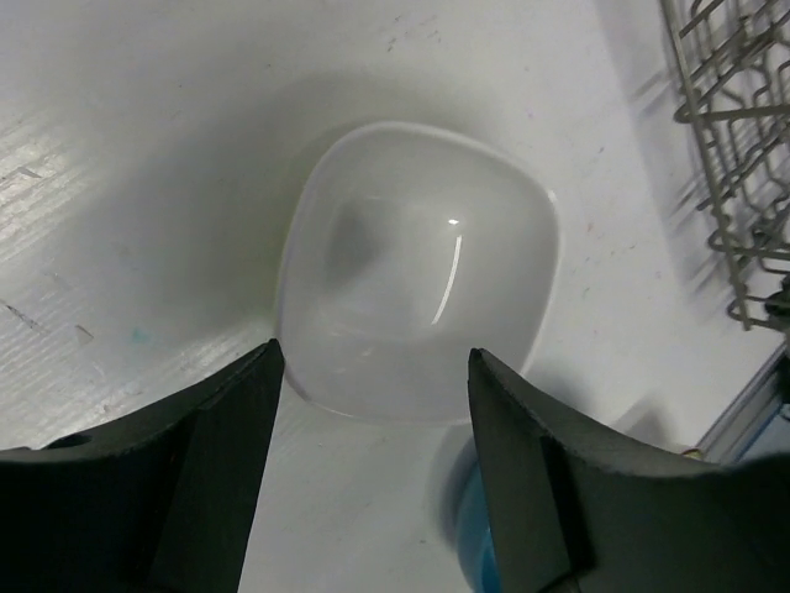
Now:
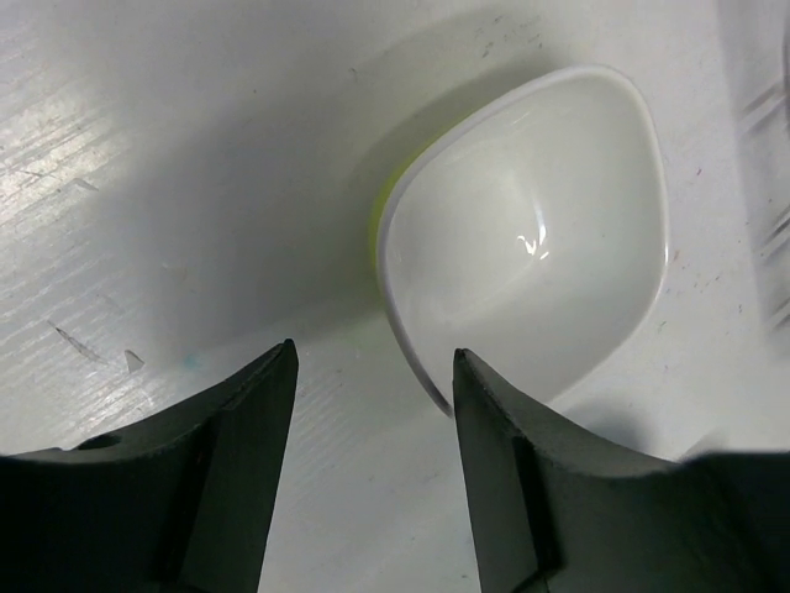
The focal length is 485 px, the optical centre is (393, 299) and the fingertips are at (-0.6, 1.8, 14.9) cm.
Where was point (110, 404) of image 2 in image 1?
[62, 376]
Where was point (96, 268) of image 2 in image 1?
[46, 250]
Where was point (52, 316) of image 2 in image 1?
[3, 295]
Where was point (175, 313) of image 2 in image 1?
[120, 290]
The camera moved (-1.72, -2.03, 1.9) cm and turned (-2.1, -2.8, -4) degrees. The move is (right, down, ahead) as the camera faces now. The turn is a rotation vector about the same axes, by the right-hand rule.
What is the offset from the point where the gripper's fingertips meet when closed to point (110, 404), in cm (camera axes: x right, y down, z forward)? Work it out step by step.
Match in image 1: (62, 376)
Lens distortion: small
Corrected for the turn = (62, 376) rotated by (2.1, 2.8, 4) degrees = (93, 334)
Parallax in y = 334 - 404 = -70 px
Pixels from centre = 334 - 299 = 35 px
Depth = (focal length * move down - pixels from centre * move ahead) / parallax = (485 * (-2.03) - 35 * 1.9) / (-70) = (-984.55 - 66.5) / (-70) = -1051.05 / (-70) = 15.0 cm
Right of the camera: about -8.9 cm
Down from the camera: about 3.3 cm
From the fingertips = (right, down, depth) - fingertips = (-8.9, 3.3, 15.0) - (-0.6, 1.8, 14.9) = (-8.3, 1.5, 0.1) cm
Would the fingertips close on that exact spot? no
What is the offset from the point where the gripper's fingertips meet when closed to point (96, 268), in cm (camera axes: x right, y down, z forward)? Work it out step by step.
Match in image 1: (46, 250)
Lens distortion: small
Corrected for the turn = (46, 250) rotated by (2.1, 2.8, 4) degrees = (84, 211)
Parallax in y = 211 - 268 = -57 px
Pixels from centre = 211 - 299 = -88 px
Depth = (focal length * move down - pixels from centre * move ahead) / parallax = (485 * (-2.03) - (-88) * 1.9) / (-57) = (-984.55 - (-167.2)) / (-57) = -817.35 / (-57) = 14.3 cm
Right of the camera = (x - centre x) * depth / focal length = (96 - 393) * 14.3 / 485 = -8.8 cm
Down from the camera = (y - centre y) * depth / focal length = (268 - 299) * 14.3 / 485 = -0.9 cm
From the fingertips = (right, down, depth) - fingertips = (-8.8, -0.9, 14.3) - (-0.6, 1.8, 14.9) = (-8.2, -2.7, -0.6) cm
Would the fingertips close on that exact spot? no
